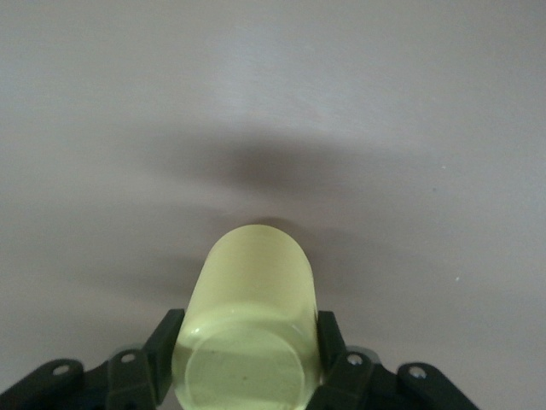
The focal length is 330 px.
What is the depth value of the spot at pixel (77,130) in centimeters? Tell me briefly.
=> Approximately 21.7 cm.
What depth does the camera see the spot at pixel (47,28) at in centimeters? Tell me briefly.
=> Estimated at 20.5 cm.
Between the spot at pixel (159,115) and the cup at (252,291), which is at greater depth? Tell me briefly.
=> Probably the spot at pixel (159,115).
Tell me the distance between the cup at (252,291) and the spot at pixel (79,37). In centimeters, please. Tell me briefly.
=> 19.8 cm
